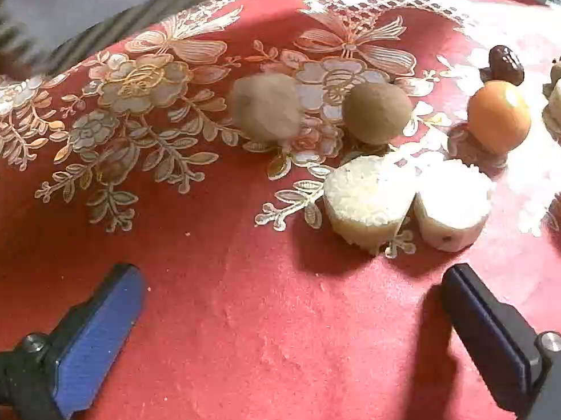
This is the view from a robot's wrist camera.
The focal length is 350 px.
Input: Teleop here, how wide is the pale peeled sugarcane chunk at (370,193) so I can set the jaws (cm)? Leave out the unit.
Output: 2.9
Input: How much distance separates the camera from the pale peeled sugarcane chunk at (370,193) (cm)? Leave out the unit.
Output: 11.2
